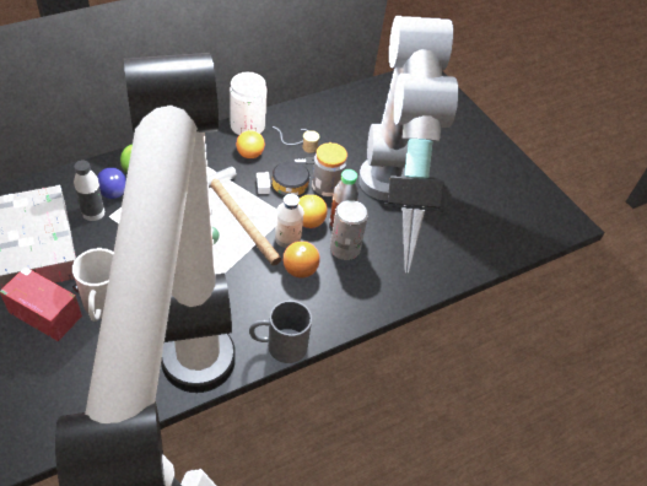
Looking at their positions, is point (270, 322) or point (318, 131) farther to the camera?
point (318, 131)

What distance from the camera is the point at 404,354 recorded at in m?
2.45

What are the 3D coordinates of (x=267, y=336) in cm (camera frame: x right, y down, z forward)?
(-10.7, 17.8, 131.4)

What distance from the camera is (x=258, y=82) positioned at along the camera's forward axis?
1627 mm

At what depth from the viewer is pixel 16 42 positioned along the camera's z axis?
159.7cm

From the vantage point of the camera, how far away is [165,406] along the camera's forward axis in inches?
48.37

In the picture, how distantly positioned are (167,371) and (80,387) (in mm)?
162

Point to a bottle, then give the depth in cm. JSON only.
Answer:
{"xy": [289, 221], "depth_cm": 142.6}

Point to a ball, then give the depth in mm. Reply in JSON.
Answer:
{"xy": [112, 183], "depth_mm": 1486}

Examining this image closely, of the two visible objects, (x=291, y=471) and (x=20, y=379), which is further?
(x=291, y=471)

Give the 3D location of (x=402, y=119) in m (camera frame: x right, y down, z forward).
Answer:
(0.141, -0.222, 1.276)

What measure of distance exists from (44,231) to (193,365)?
0.43m

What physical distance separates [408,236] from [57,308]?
0.66 m

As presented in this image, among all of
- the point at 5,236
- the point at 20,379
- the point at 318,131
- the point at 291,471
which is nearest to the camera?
the point at 20,379

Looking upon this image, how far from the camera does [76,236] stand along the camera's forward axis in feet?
4.78

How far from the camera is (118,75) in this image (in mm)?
1799

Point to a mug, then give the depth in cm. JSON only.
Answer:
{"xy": [289, 323], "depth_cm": 133.9}

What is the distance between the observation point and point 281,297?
140.7cm

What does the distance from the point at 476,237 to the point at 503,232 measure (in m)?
0.07

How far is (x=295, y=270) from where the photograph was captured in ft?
4.60

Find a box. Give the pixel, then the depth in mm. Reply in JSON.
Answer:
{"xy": [41, 303], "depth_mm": 1258}
